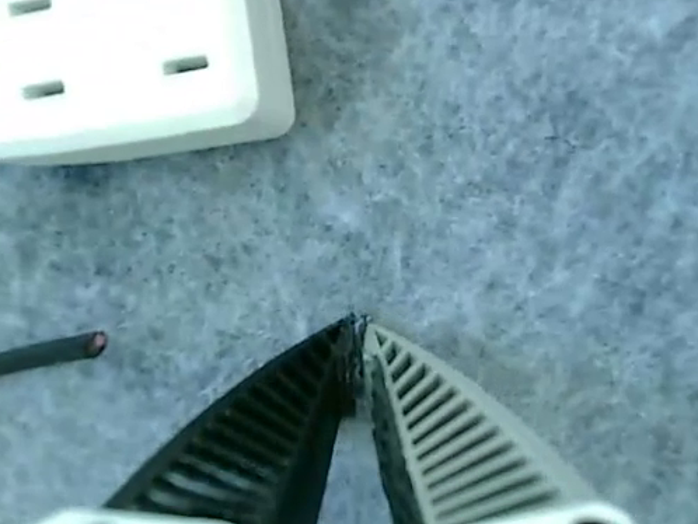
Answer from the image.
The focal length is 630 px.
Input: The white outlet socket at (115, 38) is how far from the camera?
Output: I'd say 85 millimeters.
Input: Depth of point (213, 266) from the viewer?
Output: I'd say 118 millimeters.
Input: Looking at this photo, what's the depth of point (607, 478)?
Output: Somewhere near 118 millimeters.
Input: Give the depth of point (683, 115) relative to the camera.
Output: Somewhere near 96 millimeters.
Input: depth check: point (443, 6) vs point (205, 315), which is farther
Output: It would be point (205, 315).
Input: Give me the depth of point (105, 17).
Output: That's 85 millimeters.
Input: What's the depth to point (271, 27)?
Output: That's 94 millimeters.
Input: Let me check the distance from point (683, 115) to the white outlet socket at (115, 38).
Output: Roughly 84 millimeters in a straight line.
